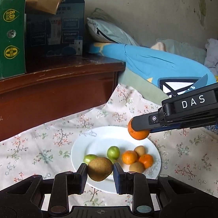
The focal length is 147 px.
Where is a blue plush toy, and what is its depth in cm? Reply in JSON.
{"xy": [160, 64], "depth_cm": 34.4}
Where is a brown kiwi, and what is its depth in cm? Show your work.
Position in the image: (100, 168)
Opposite edges: (100, 157), (100, 181)
Size in pixels = 181 - 157 = 24 px
Actual size ≈ 2.5 cm
Depth = focal length × actual size / size in pixels = 147 × 2.5 / 24 = 15.3 cm
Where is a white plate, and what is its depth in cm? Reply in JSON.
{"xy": [101, 138], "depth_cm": 38.0}
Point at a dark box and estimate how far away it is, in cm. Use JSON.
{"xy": [55, 28], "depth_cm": 45.2}
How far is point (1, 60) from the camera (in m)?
0.24
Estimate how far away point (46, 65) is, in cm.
37.1
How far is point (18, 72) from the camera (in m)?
0.28
